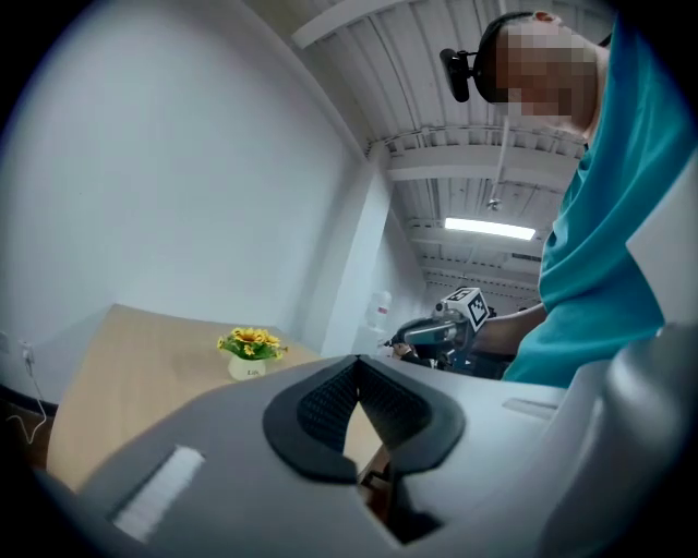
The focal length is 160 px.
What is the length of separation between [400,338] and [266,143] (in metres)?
1.259

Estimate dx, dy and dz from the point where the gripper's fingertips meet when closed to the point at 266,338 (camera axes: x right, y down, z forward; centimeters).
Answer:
(-29.1, 15.4, 39.5)

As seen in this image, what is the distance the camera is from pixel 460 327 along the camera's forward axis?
266 mm

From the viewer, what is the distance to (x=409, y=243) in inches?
139.17

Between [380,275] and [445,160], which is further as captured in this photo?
[380,275]

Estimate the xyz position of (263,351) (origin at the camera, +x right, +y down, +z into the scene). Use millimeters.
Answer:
(-287, 246, 481)

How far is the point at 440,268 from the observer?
451.0cm

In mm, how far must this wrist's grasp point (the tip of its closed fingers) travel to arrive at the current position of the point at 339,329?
1402

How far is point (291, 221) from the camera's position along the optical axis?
1.123 metres

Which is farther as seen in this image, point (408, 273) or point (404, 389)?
point (408, 273)

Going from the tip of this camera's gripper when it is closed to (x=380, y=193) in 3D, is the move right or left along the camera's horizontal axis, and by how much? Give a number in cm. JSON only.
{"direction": "right", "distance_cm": 31.4}

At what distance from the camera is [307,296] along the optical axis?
1.387 m

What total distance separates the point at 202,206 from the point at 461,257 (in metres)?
5.177

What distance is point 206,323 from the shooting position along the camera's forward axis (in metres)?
0.719

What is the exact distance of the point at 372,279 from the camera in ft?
7.814

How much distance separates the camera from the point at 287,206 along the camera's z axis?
106.3 centimetres

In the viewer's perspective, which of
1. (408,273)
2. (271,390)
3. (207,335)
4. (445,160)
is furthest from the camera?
(408,273)

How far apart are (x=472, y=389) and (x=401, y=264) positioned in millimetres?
3457

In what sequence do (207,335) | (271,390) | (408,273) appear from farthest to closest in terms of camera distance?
(408,273)
(207,335)
(271,390)

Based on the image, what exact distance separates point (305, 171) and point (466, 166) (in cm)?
151.1

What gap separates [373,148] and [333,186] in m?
0.809

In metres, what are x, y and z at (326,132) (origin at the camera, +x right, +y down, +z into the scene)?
(-0.204, -1.263, 1.152)

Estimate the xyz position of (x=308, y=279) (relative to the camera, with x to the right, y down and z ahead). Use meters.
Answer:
(-0.354, 0.018, 1.360)

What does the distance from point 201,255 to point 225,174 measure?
0.457 meters

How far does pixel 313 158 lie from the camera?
1130 millimetres

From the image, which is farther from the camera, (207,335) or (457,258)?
(457,258)

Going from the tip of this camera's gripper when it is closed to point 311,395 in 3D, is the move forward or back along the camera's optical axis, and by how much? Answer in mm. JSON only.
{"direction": "back", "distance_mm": 47}
